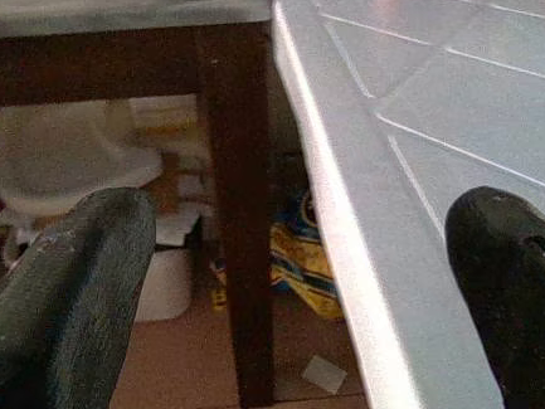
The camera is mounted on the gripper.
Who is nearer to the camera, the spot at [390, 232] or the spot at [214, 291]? the spot at [390, 232]
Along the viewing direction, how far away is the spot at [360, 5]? 39.1 cm
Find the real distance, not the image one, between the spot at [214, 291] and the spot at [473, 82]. 83.6 cm
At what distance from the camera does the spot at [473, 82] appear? 28.5 cm
